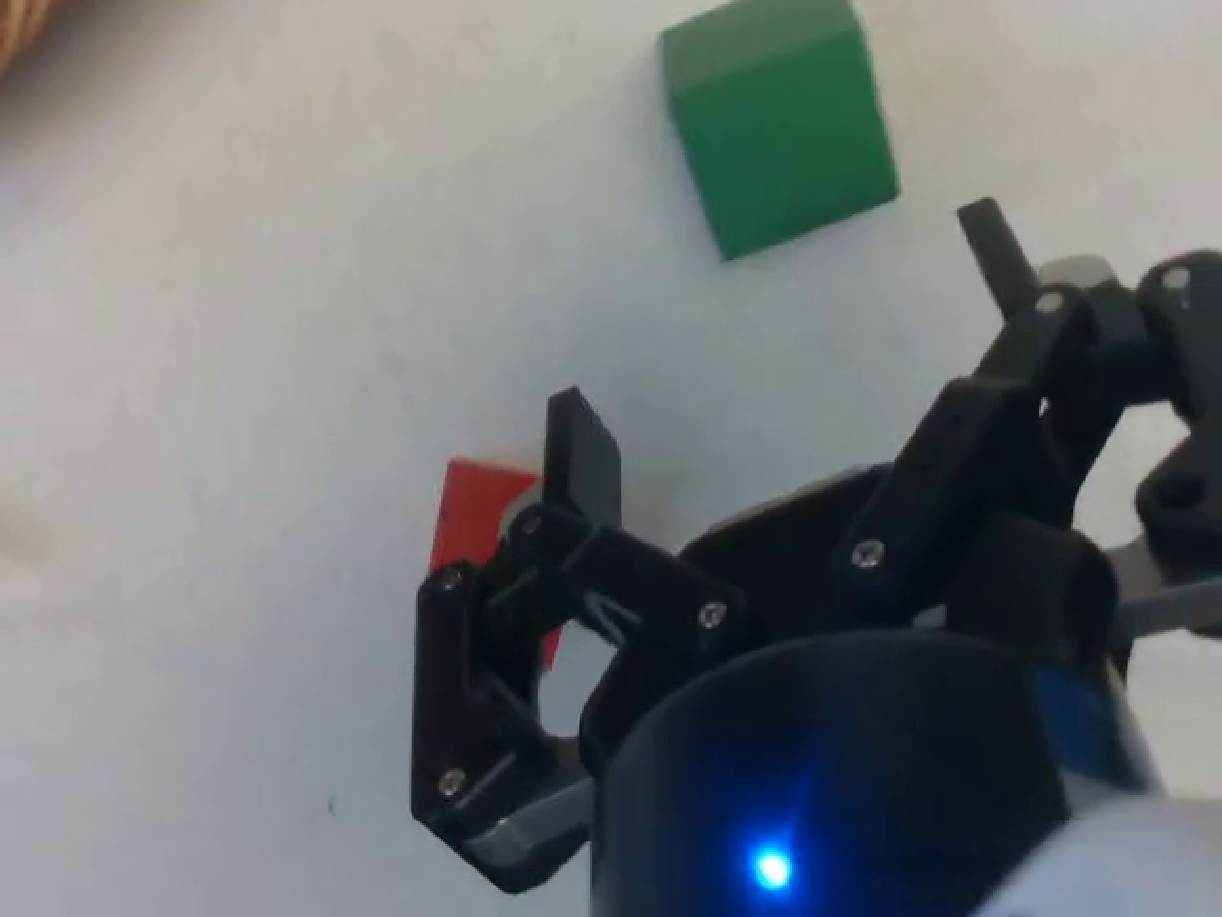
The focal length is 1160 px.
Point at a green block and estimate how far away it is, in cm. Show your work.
Position in the image: (779, 123)
Edges: (681, 148), (874, 81)
Size in pixels = sqrt((874 - 681)^2 + (148 - 81)^2) = 204 px
Physical size ≈ 4.9 cm
Distance = focal length * physical size / size in pixels = 1160 * 4.9 / 204 = 27.9 cm
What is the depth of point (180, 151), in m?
0.346
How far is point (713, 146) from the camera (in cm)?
29.3
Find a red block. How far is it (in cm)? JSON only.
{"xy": [470, 526], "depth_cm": 42.6}
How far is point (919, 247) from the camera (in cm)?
36.6
